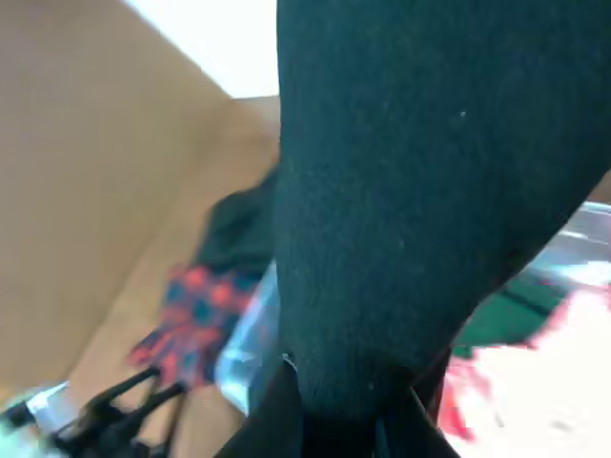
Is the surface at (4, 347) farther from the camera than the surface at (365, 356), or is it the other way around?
the surface at (4, 347)
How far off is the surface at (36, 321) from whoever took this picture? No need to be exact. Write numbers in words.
ninety-one centimetres
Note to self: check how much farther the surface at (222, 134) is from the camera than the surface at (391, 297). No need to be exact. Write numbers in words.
ninety-six centimetres
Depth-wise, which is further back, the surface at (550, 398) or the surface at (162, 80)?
the surface at (162, 80)
